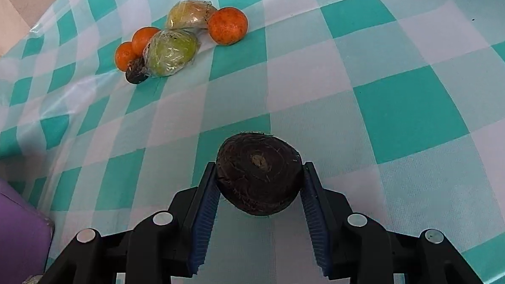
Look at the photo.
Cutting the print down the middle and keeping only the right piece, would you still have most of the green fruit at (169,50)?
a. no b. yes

a. no

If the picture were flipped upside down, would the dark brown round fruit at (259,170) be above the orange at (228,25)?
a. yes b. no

a. yes

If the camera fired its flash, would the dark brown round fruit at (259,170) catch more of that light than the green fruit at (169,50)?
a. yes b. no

a. yes

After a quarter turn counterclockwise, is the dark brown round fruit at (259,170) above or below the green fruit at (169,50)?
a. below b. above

b. above

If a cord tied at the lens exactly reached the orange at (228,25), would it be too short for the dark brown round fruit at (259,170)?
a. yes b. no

b. no

